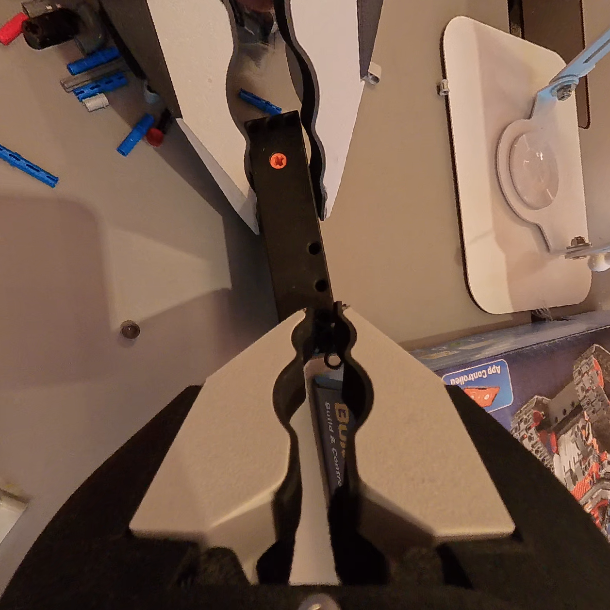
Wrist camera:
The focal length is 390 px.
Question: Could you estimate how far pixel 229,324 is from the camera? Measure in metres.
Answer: Approximately 0.213 metres.

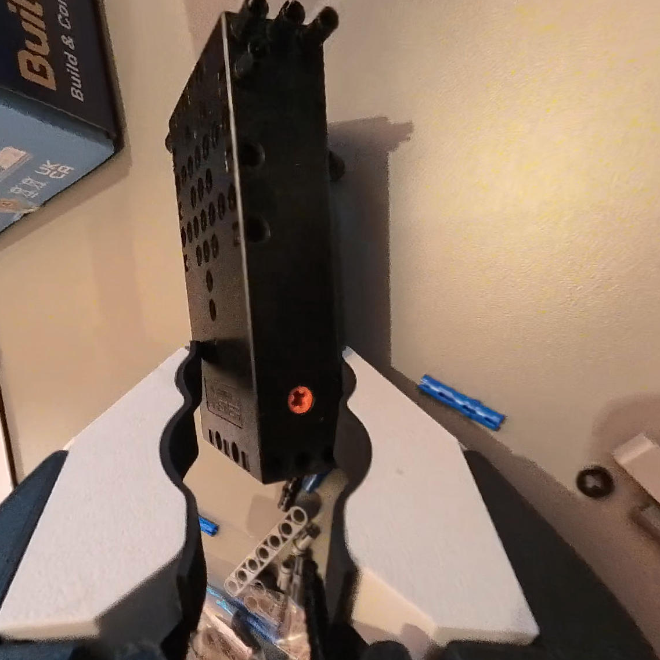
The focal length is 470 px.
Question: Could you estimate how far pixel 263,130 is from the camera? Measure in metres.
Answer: Approximately 0.114 metres.

